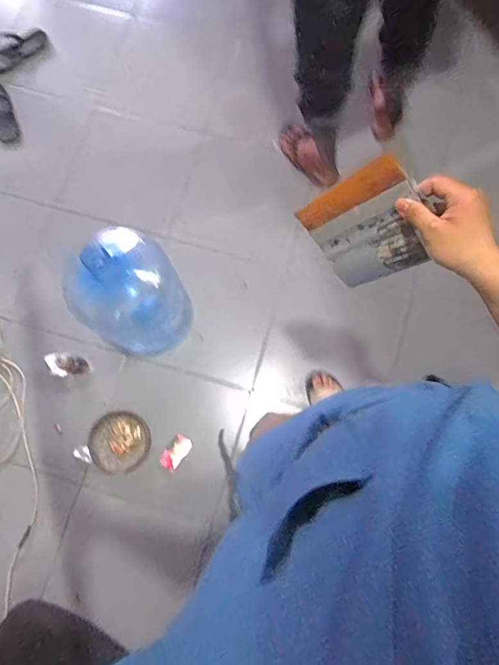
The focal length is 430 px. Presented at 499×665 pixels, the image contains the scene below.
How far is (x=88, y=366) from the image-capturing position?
4.271 ft

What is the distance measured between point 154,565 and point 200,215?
1066 millimetres

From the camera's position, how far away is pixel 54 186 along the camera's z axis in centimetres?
152.4

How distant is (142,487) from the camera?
1.244 meters

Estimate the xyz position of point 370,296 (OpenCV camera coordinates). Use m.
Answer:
(0.372, -0.110, 1.328)

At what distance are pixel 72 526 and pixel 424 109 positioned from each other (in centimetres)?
174.8

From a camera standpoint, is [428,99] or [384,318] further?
[428,99]

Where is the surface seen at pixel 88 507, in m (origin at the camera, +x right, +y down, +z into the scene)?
(-0.465, 0.504, 1.245)

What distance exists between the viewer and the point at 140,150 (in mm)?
1543

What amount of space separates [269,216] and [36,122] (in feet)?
2.972

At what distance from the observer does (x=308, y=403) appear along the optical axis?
1.296 meters

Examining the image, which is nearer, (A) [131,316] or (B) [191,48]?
(A) [131,316]

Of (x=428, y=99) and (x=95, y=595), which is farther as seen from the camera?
(x=428, y=99)

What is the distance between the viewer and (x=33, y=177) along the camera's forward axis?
1516 mm

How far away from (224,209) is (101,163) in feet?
1.649

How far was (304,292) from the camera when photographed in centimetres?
136.1

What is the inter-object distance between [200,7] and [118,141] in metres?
0.578

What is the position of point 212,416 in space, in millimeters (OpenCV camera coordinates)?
(-112, 257, 1312)

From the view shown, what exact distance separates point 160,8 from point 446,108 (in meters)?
1.096

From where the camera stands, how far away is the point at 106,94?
5.122 feet

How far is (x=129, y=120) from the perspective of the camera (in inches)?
61.28
